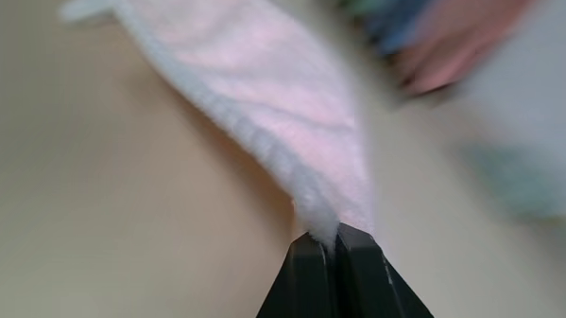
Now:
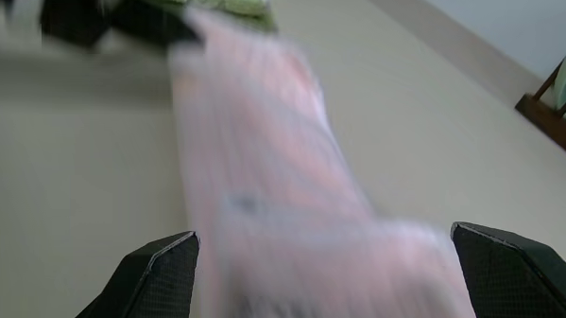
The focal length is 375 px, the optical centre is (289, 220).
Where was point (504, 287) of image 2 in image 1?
on the gripper
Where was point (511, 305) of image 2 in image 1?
on the gripper
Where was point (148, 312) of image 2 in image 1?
on the gripper
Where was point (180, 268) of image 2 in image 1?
on the gripper
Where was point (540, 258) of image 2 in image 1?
on the gripper
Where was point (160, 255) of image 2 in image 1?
on the gripper
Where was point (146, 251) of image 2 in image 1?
on the gripper
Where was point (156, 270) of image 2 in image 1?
on the gripper
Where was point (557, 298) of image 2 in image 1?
on the gripper
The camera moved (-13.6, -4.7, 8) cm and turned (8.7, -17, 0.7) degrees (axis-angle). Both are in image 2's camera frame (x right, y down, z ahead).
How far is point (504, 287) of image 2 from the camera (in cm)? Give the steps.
In image 1: it moves with the camera, so can't triangulate
Depth by eye ≈ 7.9 cm
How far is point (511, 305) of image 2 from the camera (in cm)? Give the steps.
In image 1: it moves with the camera, so can't triangulate
Depth by eye ≈ 7.7 cm
